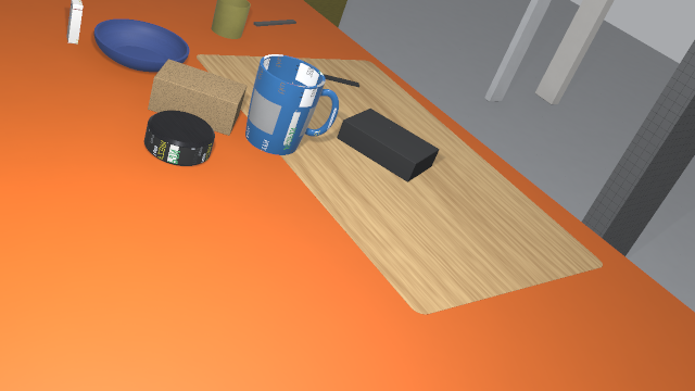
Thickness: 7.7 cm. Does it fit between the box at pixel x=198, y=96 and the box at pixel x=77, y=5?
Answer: Yes
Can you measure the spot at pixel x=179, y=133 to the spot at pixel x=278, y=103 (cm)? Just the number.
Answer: 13.6
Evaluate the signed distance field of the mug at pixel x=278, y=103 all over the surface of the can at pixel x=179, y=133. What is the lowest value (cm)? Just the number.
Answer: 6.5
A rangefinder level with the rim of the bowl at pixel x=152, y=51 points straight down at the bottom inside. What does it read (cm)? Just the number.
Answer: 3.0
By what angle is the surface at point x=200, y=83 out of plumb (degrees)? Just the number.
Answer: 90
